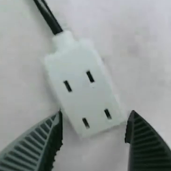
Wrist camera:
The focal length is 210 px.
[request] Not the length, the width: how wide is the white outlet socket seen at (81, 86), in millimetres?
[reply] 31 millimetres
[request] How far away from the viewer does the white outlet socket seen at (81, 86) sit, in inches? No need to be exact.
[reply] 4 inches
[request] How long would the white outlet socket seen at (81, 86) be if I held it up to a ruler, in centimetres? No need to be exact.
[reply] 6 centimetres
